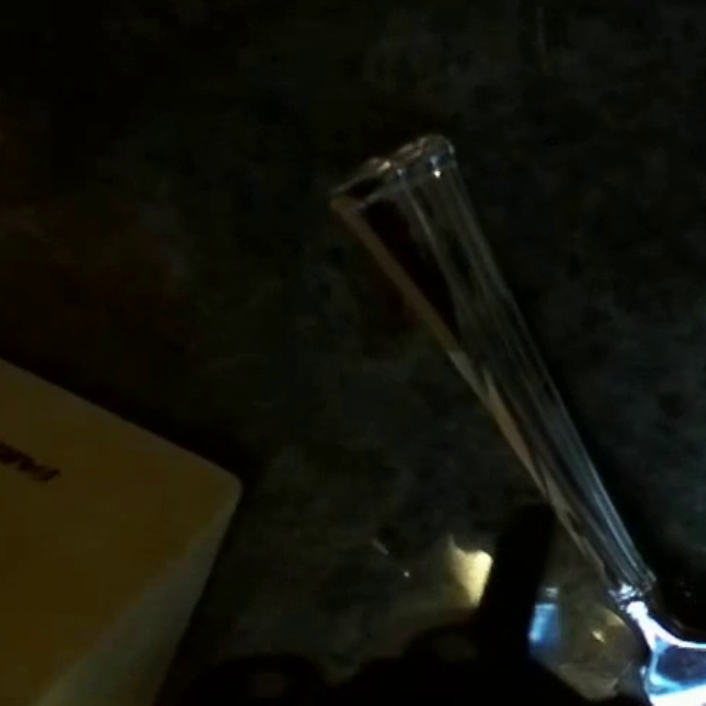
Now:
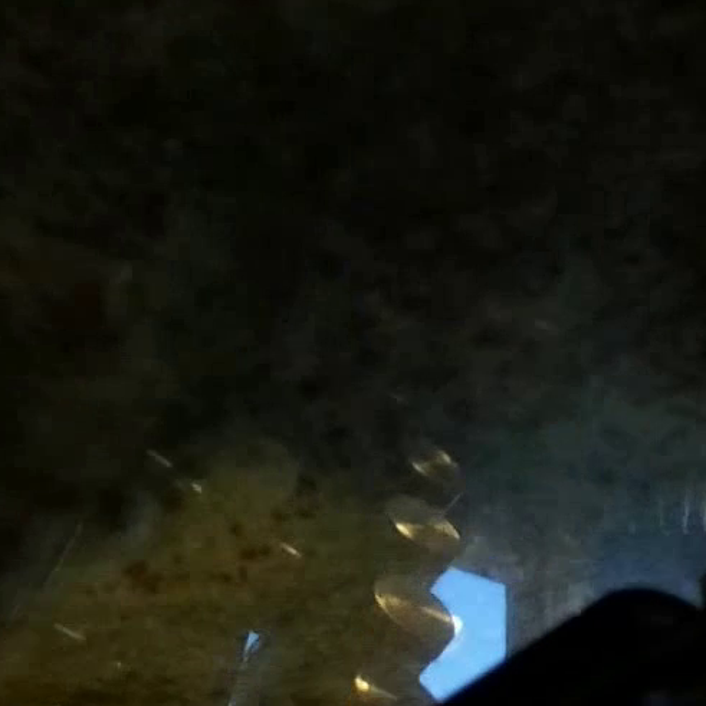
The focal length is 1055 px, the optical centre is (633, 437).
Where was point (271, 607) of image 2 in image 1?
hidden
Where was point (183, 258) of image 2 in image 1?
[464, 260]
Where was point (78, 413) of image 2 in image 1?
[366, 391]
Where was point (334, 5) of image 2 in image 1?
[601, 59]
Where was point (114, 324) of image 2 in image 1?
[405, 315]
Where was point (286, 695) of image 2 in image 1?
hidden
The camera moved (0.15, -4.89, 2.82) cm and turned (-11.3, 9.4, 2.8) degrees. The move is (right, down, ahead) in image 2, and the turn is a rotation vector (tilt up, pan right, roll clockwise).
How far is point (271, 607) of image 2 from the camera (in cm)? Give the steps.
In image 1: hidden, so can't triangulate
Depth by eye ≈ 23.0 cm
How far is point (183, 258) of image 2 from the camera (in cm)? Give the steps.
In image 1: (464, 260)
Lens distortion: small
With the camera's turn undone = (464, 260) rotated by (11.3, -9.4, -2.8) degrees = (250, 36)
Disparity in y = 36 − 258 = -222 px
Pixels from centre = 36 − 437 = -401 px
Depth = (focal length × move down − pixels from centre × move ahead) ÷ disparity = (1055 × (-4.89) − (-401) × 2.82) ÷ (-222) = (-5158.95 − (-1130.82)) ÷ (-222) = -4028.13 ÷ (-222) = 18.1 cm
